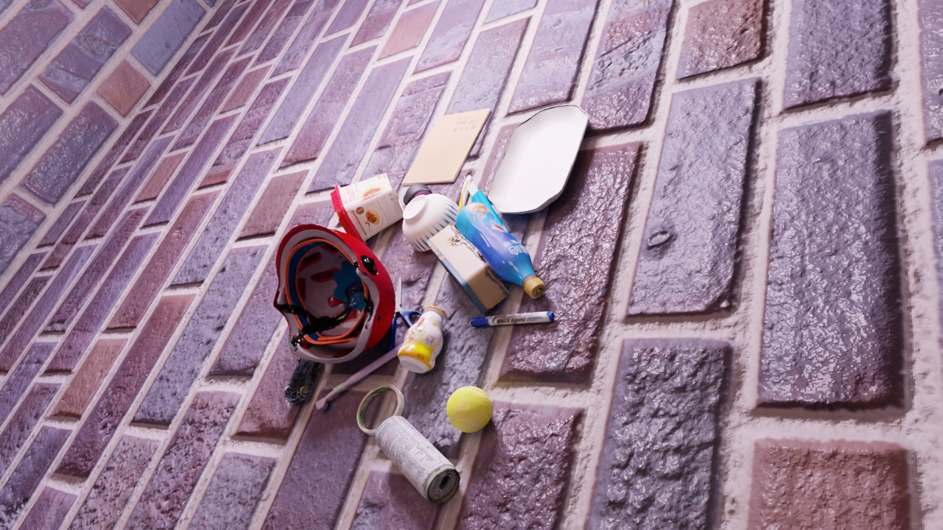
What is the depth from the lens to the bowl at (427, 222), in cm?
128.0
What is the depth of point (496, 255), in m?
1.092
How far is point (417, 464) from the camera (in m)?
0.940
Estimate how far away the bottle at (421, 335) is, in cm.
110.3
